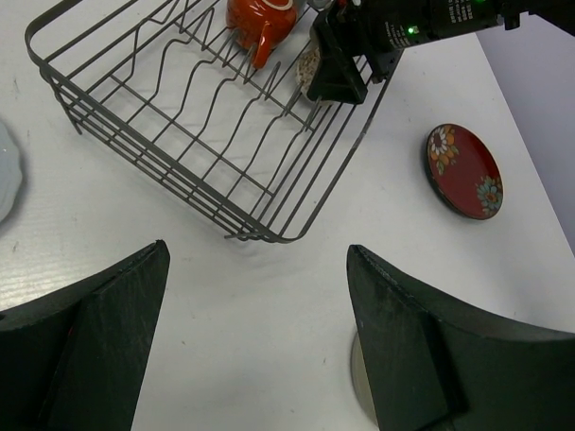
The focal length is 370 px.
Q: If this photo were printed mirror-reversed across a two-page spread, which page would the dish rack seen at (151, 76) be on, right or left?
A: Right.
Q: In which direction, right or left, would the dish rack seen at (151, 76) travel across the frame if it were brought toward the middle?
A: Right.
